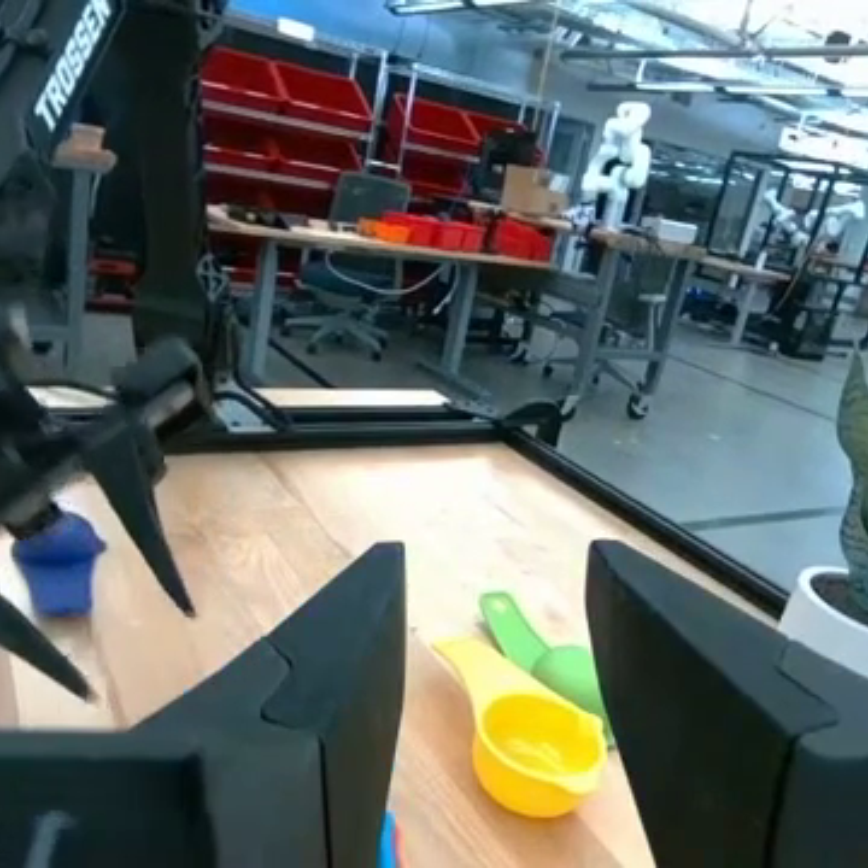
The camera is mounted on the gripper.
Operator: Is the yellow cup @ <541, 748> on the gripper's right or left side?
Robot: Right.
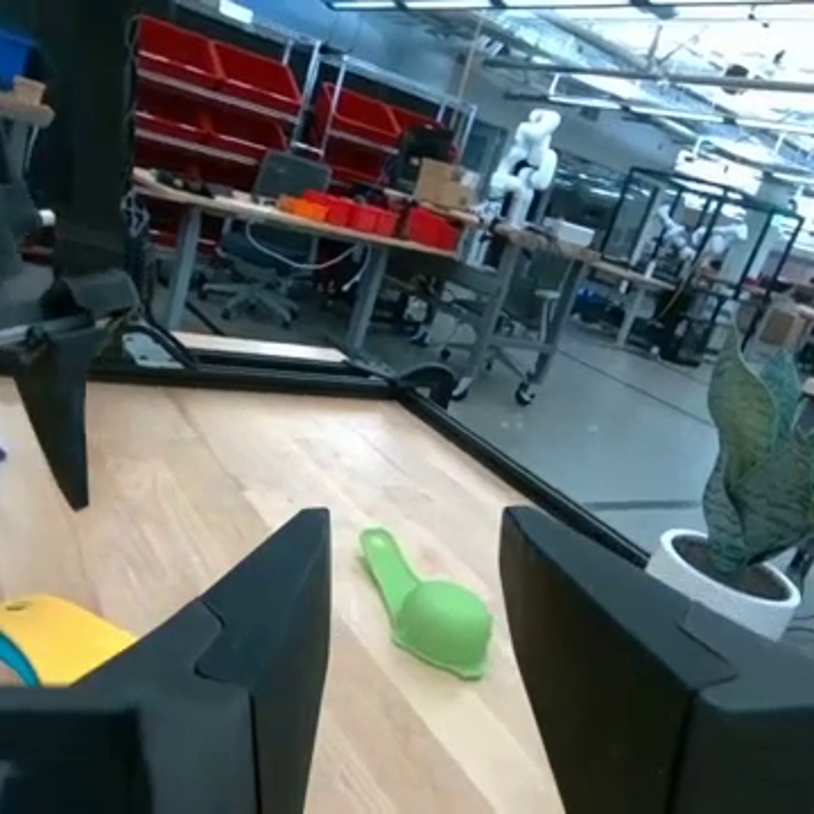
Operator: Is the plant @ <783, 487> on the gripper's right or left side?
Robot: Right.
